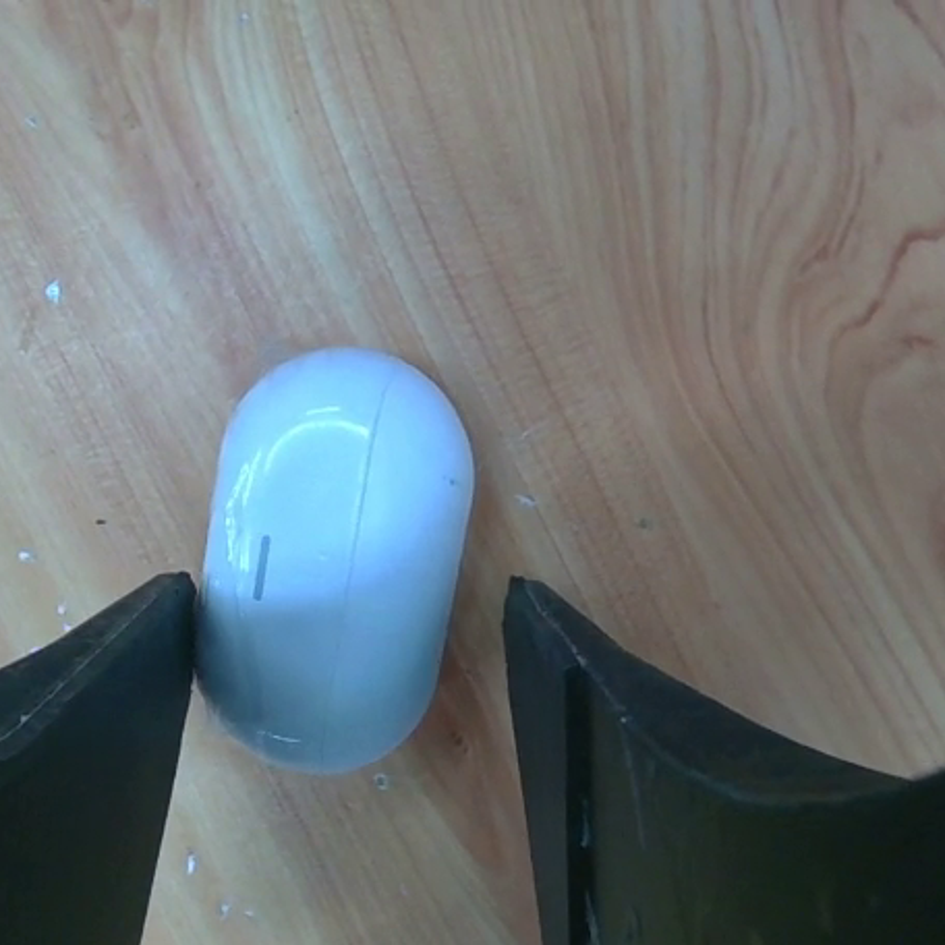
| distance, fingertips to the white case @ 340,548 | 2.2 centimeters |
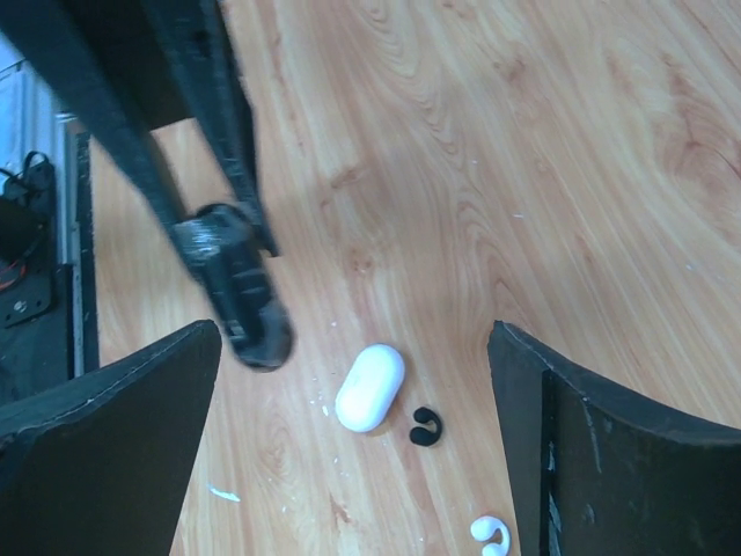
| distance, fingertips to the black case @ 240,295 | 4.7 centimeters |
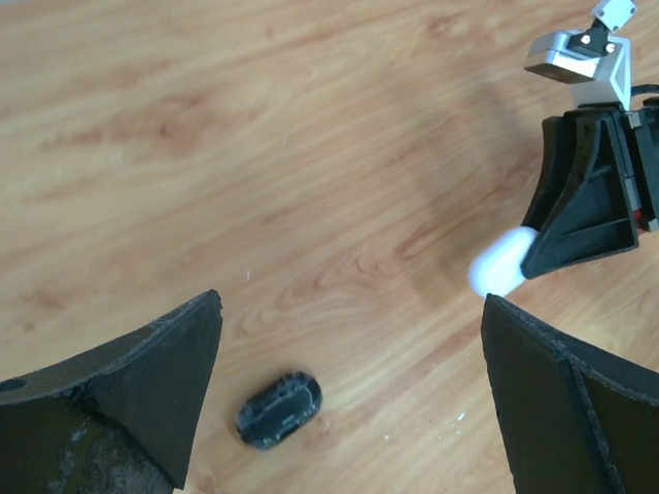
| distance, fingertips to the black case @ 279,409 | 20.5 centimeters |
